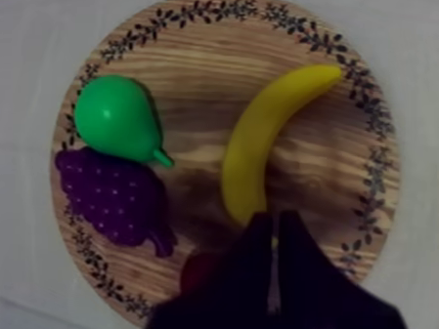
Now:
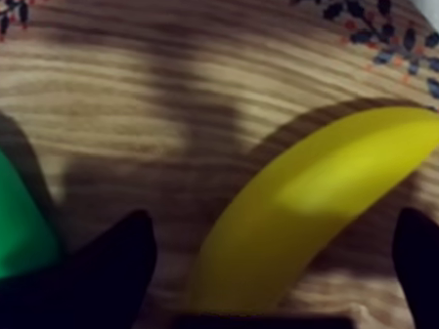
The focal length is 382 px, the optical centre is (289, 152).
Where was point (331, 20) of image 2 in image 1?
[291, 35]
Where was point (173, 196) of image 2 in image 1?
[222, 116]
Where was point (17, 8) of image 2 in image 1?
[151, 33]
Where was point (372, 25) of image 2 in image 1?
[308, 35]
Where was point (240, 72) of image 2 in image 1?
[252, 59]
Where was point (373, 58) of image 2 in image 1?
[310, 48]
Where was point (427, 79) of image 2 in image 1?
[336, 55]
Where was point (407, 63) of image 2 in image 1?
[325, 49]
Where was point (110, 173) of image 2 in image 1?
[193, 106]
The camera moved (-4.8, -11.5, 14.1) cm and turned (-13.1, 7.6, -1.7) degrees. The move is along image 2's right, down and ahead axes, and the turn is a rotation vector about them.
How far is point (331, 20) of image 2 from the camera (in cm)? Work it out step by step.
Match in image 1: (291, 35)
Lens distortion: too large to triangulate
Depth by eye ≈ 12.5 cm
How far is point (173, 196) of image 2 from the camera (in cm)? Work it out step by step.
Match in image 1: (222, 116)
Lens distortion: too large to triangulate
Depth by eye ≈ 13.8 cm
